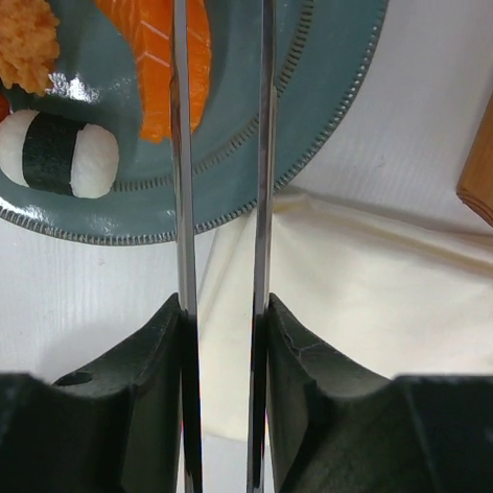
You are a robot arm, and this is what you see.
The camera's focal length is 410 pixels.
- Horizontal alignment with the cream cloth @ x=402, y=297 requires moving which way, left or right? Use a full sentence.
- Measured against the claw, the cream cloth @ x=402, y=297 lies right.
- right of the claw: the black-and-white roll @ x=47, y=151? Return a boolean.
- False
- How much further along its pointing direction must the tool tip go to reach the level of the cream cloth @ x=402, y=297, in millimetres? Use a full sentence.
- Along where the gripper points, the separation between its tips and the cream cloth @ x=402, y=297 is 40 millimetres.
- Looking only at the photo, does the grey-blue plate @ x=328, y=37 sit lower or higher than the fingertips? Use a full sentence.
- In the photo, the grey-blue plate @ x=328, y=37 appears higher than the fingertips.
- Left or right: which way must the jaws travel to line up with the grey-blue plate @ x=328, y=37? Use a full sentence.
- In this image, the grey-blue plate @ x=328, y=37 sits on the gripper's right.
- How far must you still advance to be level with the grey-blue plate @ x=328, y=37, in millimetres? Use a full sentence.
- Projected onto the approach axis, the distance from the fingertips to the grey-blue plate @ x=328, y=37 comes to 86 millimetres.
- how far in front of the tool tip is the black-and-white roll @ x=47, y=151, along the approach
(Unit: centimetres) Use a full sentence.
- Along the tool axis, the black-and-white roll @ x=47, y=151 sits beyond the tool tip by 5.1 centimetres.
